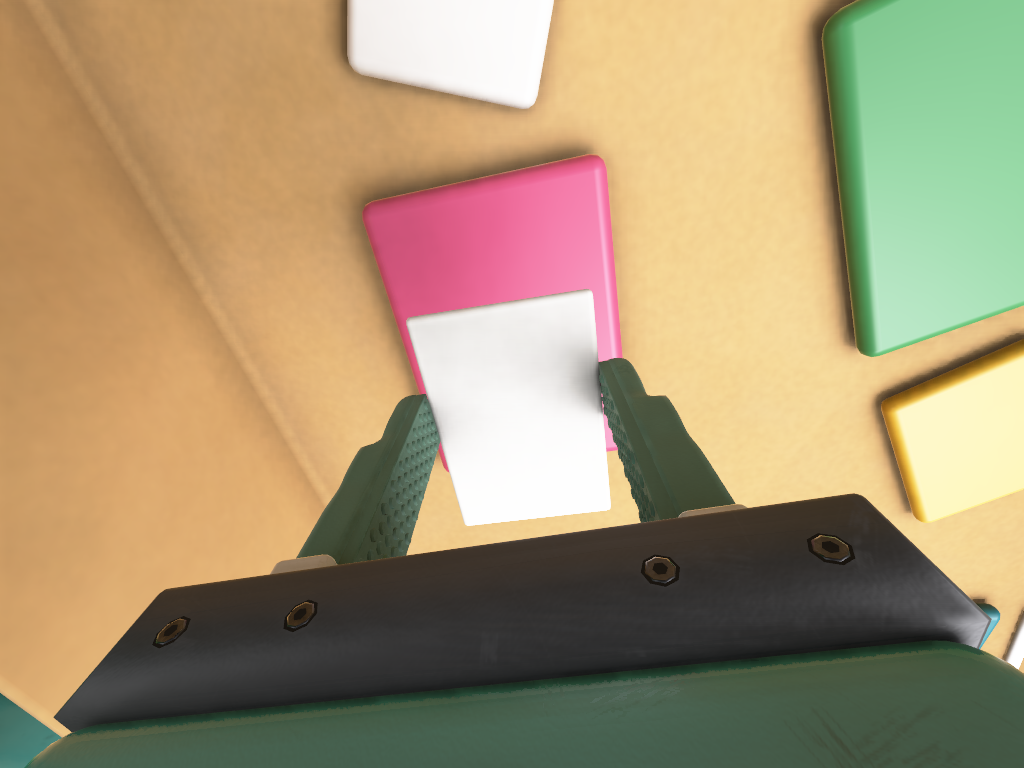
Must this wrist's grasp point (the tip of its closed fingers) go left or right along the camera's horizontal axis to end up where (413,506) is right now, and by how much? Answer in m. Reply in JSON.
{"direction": "left", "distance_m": 0.029}

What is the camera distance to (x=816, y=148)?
0.218 metres

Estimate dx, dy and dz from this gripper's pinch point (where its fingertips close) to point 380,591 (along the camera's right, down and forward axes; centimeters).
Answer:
(-2.0, 2.4, -9.1)

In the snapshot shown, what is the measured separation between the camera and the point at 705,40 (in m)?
0.199

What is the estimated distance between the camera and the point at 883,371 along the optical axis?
0.272m

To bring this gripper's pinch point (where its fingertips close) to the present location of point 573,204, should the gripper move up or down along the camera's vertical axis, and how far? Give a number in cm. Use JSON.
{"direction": "up", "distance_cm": 9.7}

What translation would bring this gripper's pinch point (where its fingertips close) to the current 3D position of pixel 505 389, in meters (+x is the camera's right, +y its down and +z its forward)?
(-0.004, -0.004, -0.007)

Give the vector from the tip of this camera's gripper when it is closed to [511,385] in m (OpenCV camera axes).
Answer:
(-0.002, -0.006, -0.008)

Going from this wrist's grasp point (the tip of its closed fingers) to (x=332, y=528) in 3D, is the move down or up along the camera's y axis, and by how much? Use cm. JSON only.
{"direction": "down", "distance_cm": 2.6}

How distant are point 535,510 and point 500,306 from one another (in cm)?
8.4

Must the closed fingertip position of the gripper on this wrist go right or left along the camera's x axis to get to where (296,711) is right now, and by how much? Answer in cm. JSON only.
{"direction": "left", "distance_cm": 2.6}

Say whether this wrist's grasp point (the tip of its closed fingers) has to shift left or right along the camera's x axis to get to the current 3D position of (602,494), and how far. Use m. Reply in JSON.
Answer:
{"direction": "right", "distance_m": 0.034}

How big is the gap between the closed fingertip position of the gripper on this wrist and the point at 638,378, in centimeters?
4.4

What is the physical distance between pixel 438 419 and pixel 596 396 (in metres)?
0.056

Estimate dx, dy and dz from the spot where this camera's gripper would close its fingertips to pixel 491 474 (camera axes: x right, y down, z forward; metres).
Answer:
(-0.009, 0.028, 0.009)

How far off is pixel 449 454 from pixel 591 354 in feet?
0.209

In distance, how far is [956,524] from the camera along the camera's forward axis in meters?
0.328

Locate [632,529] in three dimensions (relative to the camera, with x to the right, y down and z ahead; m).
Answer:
(0.018, 0.021, 0.062)

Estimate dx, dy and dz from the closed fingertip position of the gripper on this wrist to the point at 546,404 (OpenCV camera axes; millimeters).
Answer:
(11, 1, -5)

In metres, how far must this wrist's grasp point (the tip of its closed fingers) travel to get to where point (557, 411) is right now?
0.015
